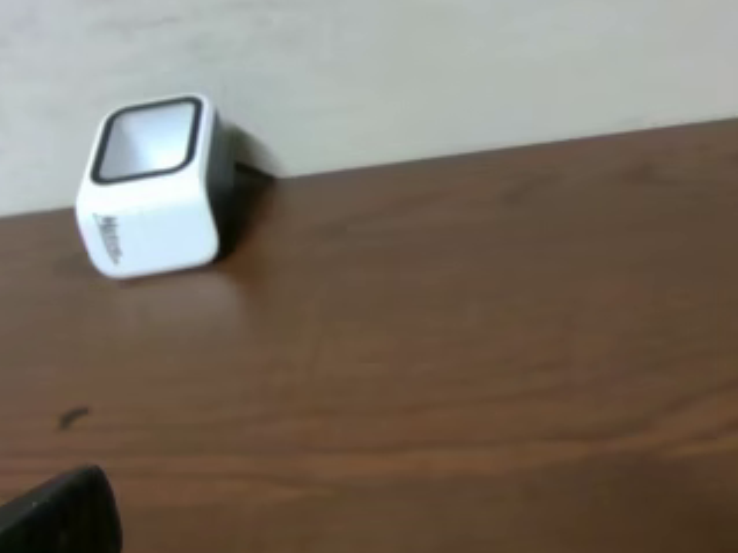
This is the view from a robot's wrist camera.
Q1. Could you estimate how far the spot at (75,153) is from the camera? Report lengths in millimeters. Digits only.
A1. 654

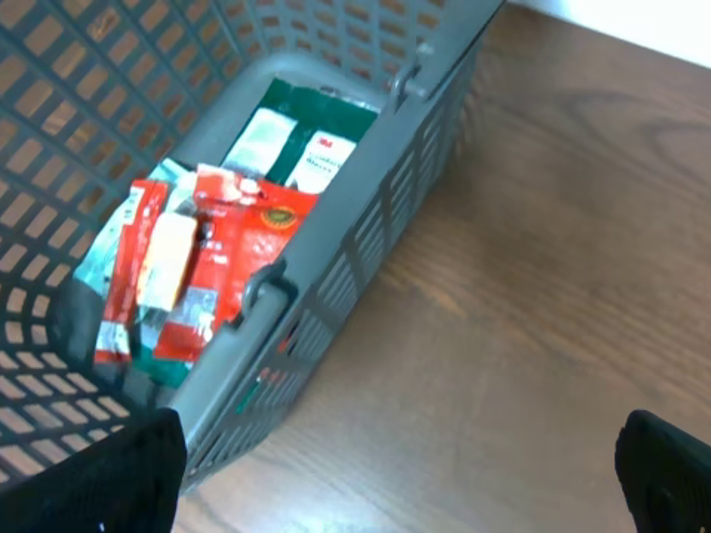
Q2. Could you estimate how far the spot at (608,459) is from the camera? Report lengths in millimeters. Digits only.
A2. 379

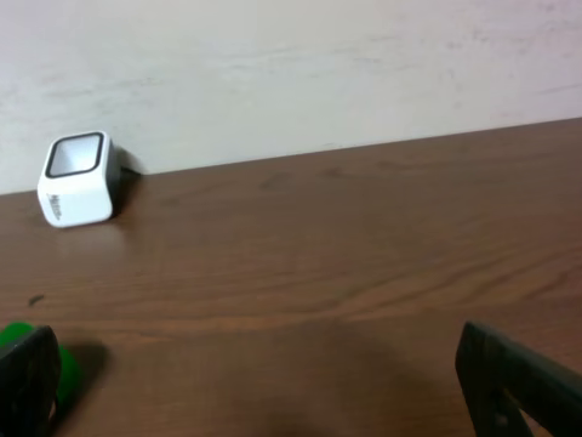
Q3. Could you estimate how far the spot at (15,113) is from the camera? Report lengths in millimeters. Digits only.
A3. 534

